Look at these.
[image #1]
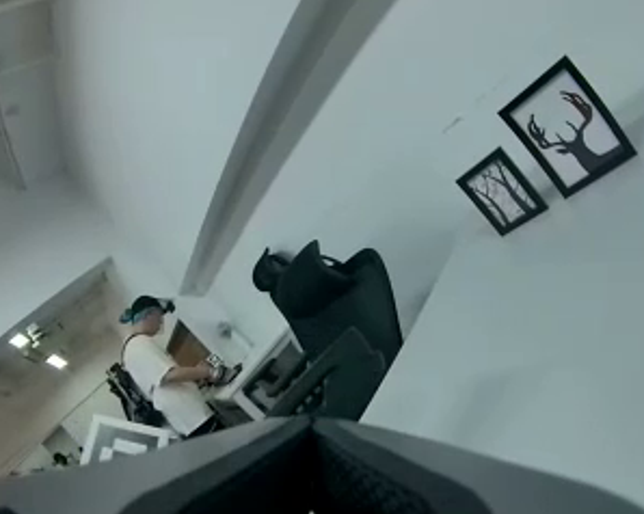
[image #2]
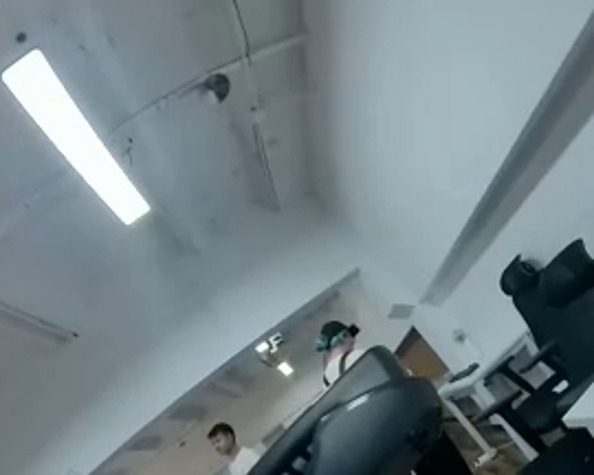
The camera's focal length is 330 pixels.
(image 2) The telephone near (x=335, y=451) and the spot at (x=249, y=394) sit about 4766 millimeters from each other.
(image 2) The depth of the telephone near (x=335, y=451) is 130 millimeters.
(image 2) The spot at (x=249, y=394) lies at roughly 4378 millimeters from the camera.
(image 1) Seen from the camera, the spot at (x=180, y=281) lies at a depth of 2317 millimeters.
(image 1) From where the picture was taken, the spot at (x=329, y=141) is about 1099 millimeters away.
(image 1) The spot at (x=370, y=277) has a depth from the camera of 819 millimeters.
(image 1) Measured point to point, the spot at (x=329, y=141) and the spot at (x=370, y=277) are 542 millimeters apart.
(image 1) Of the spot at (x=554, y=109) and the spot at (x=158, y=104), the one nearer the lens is the spot at (x=554, y=109).
